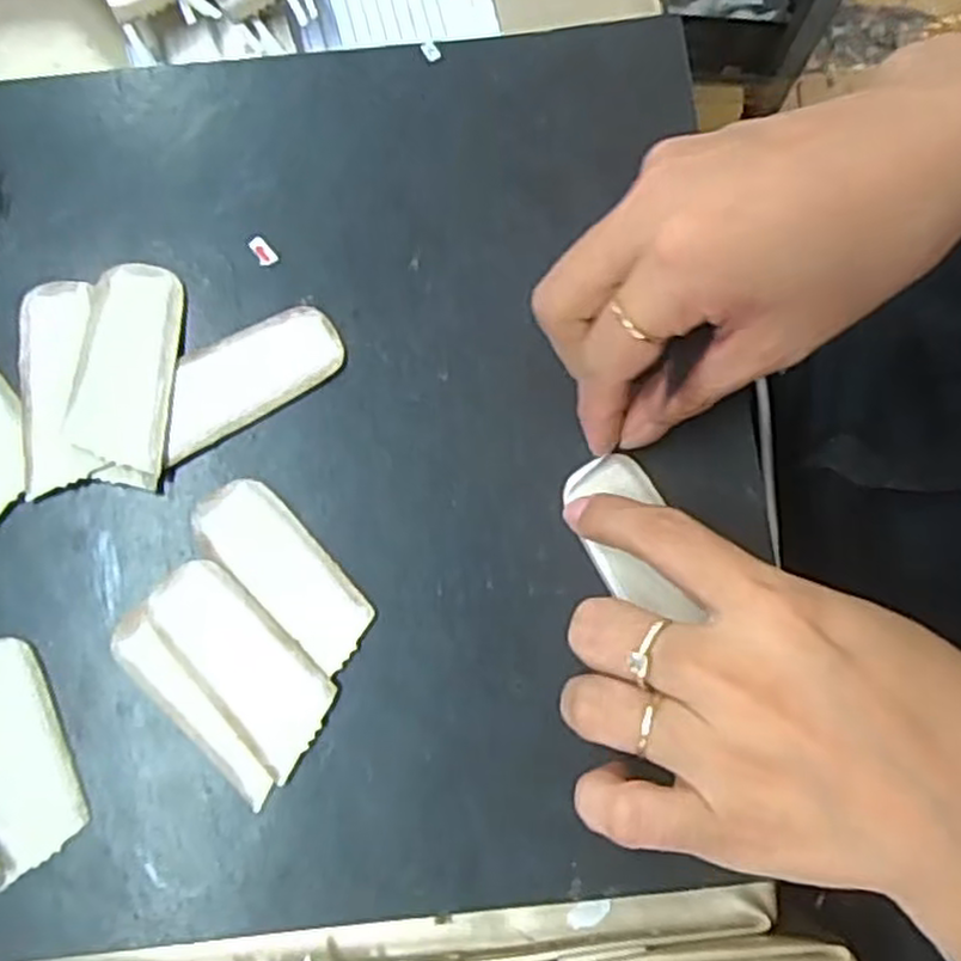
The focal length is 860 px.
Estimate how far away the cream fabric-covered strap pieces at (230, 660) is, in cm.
27.7
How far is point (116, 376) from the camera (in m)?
0.29
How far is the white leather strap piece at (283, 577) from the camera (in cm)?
28.3
